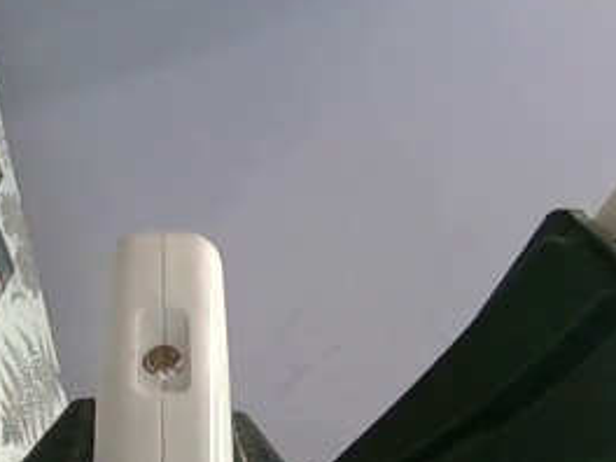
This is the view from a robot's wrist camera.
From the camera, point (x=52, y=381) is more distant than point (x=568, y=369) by 50.7 centimeters.
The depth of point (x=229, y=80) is 80.7 centimeters.
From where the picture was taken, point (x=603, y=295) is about 20.2 centimeters away.
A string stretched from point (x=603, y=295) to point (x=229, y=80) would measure 63.5 centimeters.
